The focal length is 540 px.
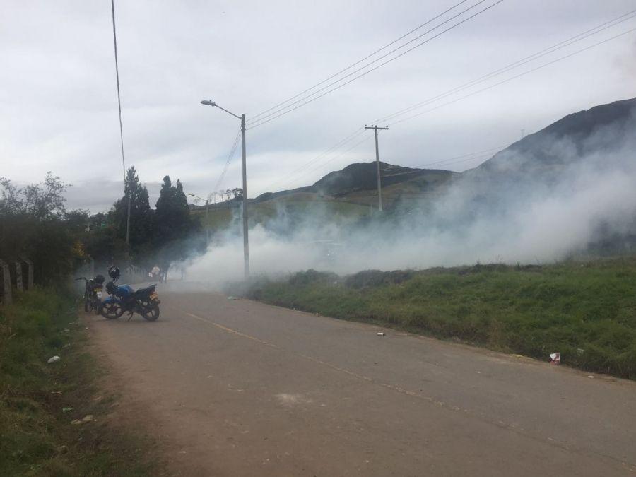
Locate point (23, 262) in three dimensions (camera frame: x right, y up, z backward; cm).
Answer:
(-1003, -82, -1836)

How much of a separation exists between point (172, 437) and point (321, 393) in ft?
7.01

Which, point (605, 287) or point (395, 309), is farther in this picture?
point (395, 309)

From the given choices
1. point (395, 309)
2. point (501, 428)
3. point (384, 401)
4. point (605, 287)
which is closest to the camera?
point (501, 428)

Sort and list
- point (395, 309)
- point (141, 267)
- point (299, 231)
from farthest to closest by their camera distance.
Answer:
point (141, 267) → point (299, 231) → point (395, 309)

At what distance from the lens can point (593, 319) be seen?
9773mm

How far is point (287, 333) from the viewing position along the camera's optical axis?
1248cm

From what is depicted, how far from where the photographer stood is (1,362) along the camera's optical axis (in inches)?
326

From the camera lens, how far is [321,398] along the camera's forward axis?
6.92 m

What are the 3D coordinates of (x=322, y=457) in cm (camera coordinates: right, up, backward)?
(4, -203, -499)

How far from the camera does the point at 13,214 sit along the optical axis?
18.5 metres

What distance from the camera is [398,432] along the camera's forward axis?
5.59 meters

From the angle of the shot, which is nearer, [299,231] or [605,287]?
[605,287]

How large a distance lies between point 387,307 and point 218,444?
9.35 metres

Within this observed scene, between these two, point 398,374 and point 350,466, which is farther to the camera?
point 398,374

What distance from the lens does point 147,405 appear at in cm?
691

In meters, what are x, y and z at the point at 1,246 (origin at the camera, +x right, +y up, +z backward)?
(-9.84, -0.26, -16.73)

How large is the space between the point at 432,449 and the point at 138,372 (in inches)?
219

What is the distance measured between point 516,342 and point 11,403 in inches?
324

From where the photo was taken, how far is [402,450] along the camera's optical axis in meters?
5.09

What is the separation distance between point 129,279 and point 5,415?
4396 cm

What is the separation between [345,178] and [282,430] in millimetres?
49951

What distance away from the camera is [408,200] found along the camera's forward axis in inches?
1331
